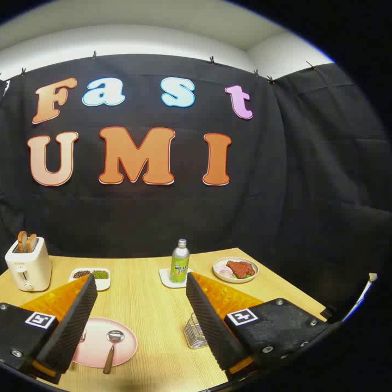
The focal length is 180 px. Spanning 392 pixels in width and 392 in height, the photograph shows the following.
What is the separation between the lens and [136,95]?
2.425 feet

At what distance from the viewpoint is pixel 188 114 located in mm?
838

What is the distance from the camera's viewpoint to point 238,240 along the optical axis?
103.1 cm

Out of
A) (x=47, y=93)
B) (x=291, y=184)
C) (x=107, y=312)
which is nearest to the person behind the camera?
(x=107, y=312)

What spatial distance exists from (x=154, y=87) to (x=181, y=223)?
32.94 inches

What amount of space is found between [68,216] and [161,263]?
1.742 feet

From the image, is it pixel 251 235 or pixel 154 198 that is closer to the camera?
pixel 154 198

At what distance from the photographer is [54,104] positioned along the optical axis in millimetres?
596

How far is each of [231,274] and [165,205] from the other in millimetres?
478

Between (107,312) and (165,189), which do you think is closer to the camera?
(107,312)

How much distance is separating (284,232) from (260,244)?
7.29 inches

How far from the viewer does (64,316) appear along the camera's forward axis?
0.05 meters

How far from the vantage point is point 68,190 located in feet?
2.29

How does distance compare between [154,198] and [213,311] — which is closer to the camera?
[213,311]

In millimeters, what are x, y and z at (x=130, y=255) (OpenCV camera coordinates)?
(-326, 359, 833)

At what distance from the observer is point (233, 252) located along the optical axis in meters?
0.87

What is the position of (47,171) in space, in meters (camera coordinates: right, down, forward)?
(-0.711, -0.153, 0.647)

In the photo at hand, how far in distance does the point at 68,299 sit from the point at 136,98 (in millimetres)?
950

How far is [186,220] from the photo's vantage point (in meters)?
0.90

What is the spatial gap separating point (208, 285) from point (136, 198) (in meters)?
0.75

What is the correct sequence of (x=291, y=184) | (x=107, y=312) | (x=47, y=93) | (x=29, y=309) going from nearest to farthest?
1. (x=29, y=309)
2. (x=107, y=312)
3. (x=47, y=93)
4. (x=291, y=184)

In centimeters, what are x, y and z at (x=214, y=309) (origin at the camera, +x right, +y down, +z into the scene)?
(1.7, 7.4, 8.5)

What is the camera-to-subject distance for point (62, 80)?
0.58 meters
